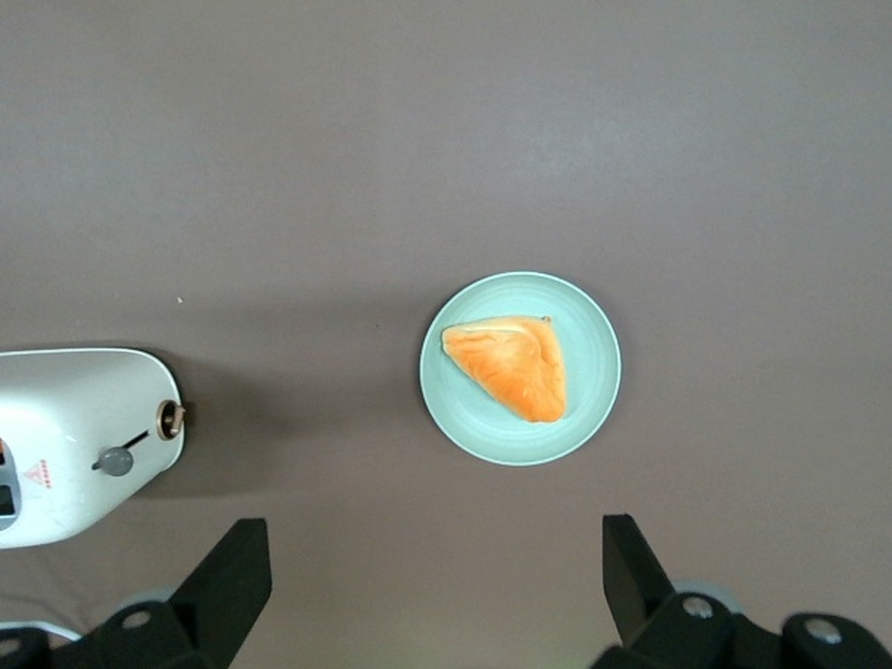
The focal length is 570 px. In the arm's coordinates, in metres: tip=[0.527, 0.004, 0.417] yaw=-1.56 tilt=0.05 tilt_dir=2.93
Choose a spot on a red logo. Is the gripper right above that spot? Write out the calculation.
Red logo: at (37, 474)
Spot straight below the gripper: (473, 298)
Error right in the picture: about -0.335 m
Error up in the picture: about -0.109 m
Picture right, in the arm's axes = (cos(yaw), sin(yaw)) = (cos(-1.56), sin(-1.56)) = (0.011, -1.000)
Picture up, in the arm's axes = (-sin(yaw), cos(yaw)) = (1.000, 0.011)
Move = error right * picture right + error up * picture up = -0.335 * (0.011, -1.000) + (-0.109) * (1.000, 0.011) = (-0.113, 0.334) m
Target = tip + move = (0.527, 0.004) + (-0.113, 0.334) = (0.414, 0.338) m
Length of the move = sqrt((-0.113)^2 + 0.334^2) = 0.353 m
Lined up (within 0.02 m)? 0.353 >= 0.02, so no
